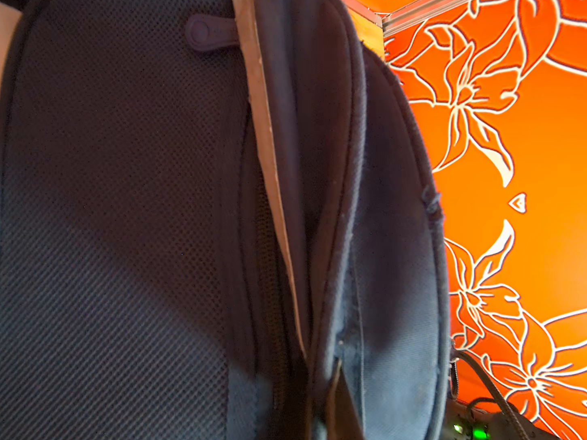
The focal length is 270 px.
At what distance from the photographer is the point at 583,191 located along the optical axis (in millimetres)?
499

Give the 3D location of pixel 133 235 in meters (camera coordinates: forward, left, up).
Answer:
(0.108, 0.059, -0.005)

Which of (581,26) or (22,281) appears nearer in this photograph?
(22,281)

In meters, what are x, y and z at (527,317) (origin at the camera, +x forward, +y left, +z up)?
(0.616, -0.570, -0.221)

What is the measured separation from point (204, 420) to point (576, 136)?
29.20 inches

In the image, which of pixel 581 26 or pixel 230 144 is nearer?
pixel 230 144

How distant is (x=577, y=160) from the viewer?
0.495m

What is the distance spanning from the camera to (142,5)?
0.369 ft

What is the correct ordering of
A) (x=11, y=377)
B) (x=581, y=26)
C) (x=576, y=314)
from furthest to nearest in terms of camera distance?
(x=576, y=314), (x=581, y=26), (x=11, y=377)

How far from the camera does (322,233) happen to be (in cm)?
9.1

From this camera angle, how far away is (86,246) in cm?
10.8

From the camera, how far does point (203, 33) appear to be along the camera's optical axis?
10.9 centimetres

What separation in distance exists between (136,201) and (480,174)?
2.386 ft

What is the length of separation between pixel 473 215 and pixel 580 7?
1.358 feet

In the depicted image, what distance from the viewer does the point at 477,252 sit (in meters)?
0.661

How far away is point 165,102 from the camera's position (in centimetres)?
11.1

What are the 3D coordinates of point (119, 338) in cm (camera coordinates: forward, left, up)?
(10.4, 6.2, -4.0)

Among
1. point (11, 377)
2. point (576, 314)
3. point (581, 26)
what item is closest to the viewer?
point (11, 377)

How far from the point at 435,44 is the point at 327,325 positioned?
76.5 centimetres

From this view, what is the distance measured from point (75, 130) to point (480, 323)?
87.9 centimetres

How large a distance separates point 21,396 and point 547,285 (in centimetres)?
82.7

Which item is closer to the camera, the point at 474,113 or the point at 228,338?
the point at 228,338

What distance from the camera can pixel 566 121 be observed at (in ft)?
1.625
